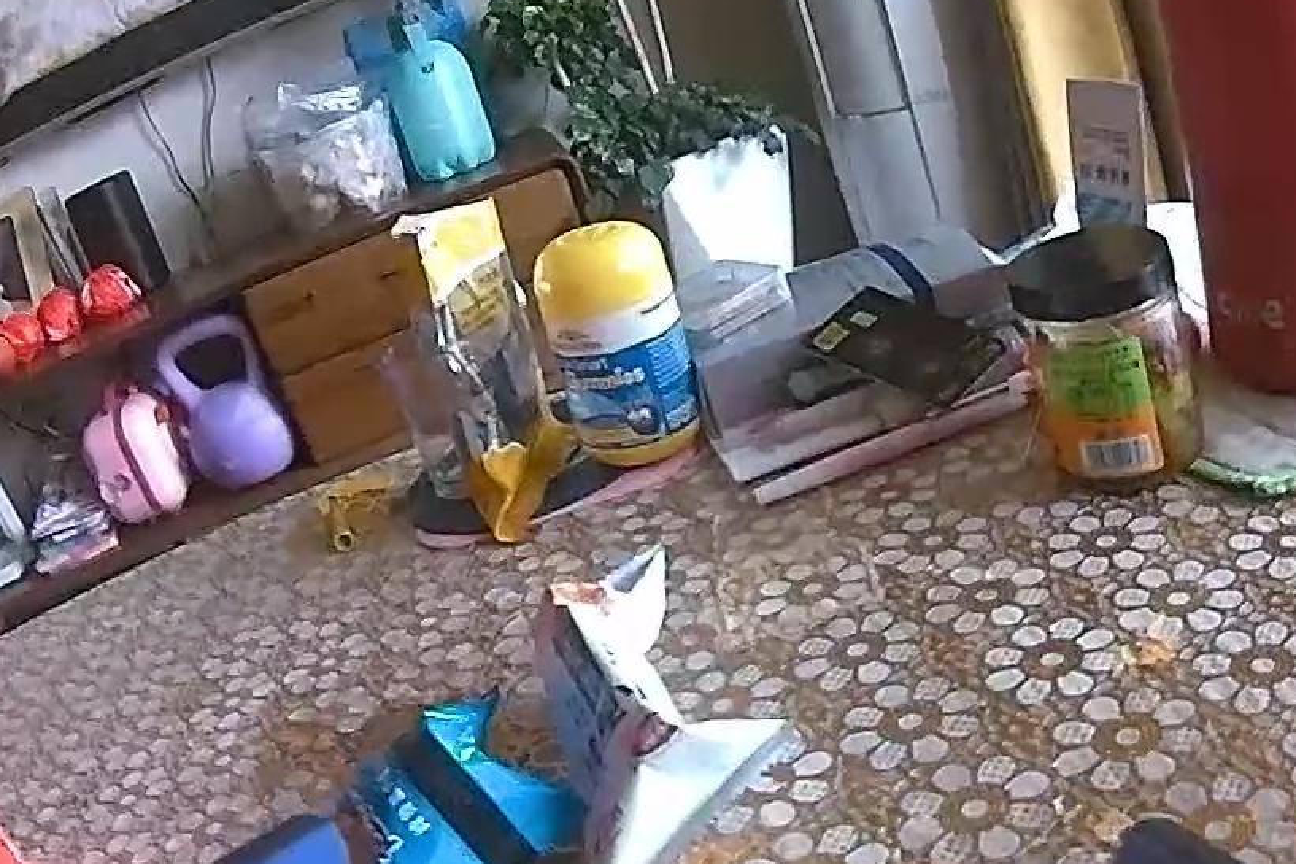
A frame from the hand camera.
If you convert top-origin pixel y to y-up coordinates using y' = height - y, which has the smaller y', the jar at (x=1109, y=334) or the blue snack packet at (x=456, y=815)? The blue snack packet.
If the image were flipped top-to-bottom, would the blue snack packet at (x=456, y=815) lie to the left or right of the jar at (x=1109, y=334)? Left.
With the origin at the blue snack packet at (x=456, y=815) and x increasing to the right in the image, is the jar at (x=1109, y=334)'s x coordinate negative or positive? Positive.
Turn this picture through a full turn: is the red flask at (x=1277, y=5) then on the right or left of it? Right.
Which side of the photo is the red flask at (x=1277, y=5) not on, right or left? Left.
